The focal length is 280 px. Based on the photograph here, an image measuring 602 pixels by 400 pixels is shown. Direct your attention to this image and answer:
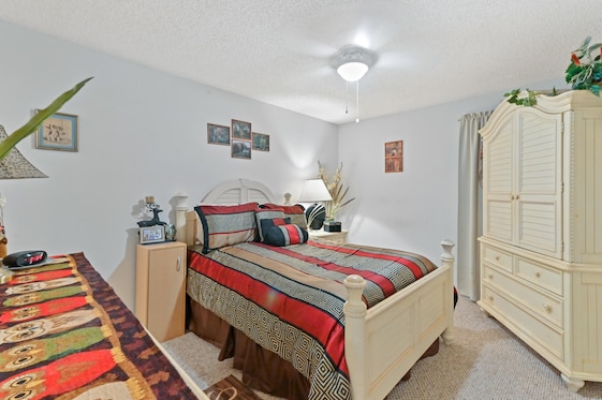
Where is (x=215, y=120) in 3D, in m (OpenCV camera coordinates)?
(-0.94, -0.87, 3.13)

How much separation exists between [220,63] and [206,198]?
4.42 feet

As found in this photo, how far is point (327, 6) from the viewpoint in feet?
5.55

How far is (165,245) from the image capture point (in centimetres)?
254

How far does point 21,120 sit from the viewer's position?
6.82 feet

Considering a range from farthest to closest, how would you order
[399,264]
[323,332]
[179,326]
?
[179,326] > [399,264] > [323,332]

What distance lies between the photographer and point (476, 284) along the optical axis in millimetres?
3168

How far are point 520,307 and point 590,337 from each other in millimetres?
447

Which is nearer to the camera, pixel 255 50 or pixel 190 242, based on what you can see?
pixel 255 50

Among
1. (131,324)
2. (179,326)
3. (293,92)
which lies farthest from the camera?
(293,92)

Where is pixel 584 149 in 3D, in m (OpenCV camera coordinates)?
(1.86, -0.33, 1.79)

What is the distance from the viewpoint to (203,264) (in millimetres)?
2497

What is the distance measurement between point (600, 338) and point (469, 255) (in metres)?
1.45

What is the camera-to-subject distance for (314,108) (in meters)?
3.80

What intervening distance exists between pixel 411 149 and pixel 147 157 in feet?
10.3

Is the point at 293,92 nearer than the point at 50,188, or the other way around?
the point at 50,188

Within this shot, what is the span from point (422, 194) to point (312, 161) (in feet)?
5.30

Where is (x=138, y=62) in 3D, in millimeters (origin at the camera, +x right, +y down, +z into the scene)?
(-1444, -1230, 2561)

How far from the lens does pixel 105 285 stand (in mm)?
1270

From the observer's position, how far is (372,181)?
4.24m

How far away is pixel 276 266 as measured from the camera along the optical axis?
208cm

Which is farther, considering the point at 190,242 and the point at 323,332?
the point at 190,242

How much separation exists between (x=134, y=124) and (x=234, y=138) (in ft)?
3.34
